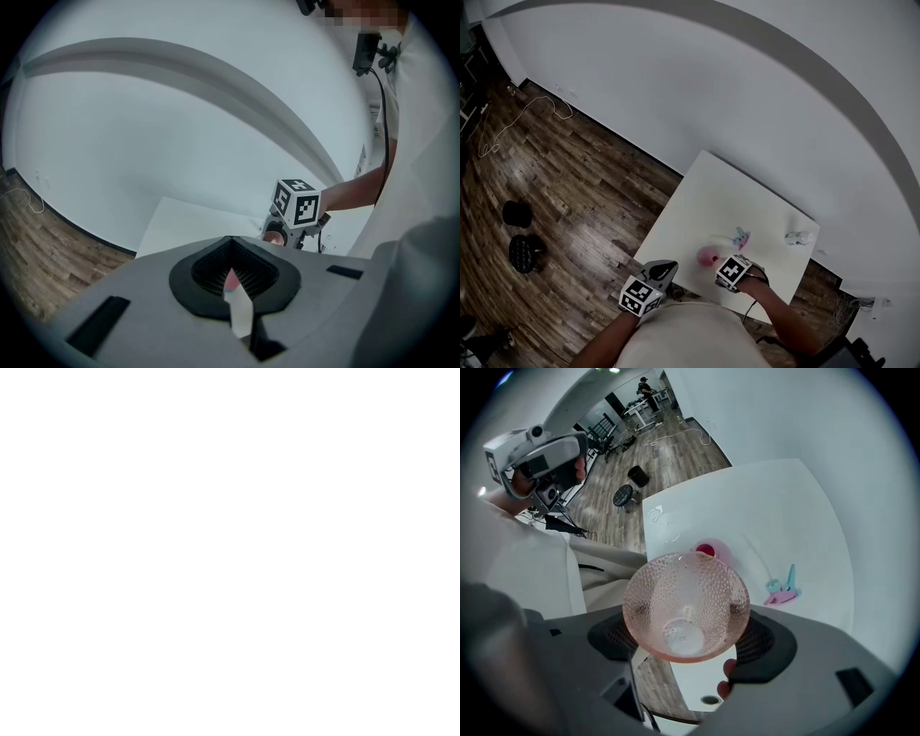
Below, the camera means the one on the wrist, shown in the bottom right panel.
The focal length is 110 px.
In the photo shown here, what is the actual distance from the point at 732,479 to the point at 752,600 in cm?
33.7

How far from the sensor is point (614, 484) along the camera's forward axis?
5.876 feet

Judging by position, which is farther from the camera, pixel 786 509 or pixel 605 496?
pixel 605 496

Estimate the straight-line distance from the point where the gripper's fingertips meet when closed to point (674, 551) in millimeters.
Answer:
195

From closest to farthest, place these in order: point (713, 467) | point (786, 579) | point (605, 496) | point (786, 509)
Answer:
point (786, 579)
point (786, 509)
point (713, 467)
point (605, 496)

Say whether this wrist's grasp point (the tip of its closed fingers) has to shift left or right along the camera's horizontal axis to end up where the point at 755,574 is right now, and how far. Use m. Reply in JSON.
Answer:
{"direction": "right", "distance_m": 0.161}

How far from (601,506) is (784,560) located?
267.6 cm

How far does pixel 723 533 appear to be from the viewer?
0.264 metres

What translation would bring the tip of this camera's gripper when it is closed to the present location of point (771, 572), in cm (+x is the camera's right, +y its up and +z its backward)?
(20.0, 0.1, -10.9)

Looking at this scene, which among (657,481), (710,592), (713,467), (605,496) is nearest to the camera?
(710,592)

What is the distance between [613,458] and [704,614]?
157.28 inches

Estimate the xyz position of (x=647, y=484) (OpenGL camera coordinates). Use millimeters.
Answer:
(-618, 1015, -1477)

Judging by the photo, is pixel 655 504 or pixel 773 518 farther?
pixel 655 504

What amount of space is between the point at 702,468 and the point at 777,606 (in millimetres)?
1604

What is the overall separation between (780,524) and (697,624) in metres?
0.300

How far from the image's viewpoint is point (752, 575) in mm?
227

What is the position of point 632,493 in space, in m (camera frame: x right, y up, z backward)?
(-0.746, 0.755, -1.269)

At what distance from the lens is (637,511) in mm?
1420

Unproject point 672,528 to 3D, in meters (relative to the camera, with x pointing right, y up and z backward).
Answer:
(-0.045, 0.061, -0.306)

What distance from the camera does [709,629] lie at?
0.065 metres

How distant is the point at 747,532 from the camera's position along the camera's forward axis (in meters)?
0.247

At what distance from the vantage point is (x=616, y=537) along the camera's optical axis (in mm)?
1452

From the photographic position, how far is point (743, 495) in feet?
0.869

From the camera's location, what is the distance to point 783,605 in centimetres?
19.2

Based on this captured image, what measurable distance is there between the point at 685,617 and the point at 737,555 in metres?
0.215

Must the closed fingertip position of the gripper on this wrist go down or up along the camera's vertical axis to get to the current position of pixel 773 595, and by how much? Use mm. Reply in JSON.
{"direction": "down", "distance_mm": 46}

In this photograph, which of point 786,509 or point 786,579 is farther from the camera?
point 786,509
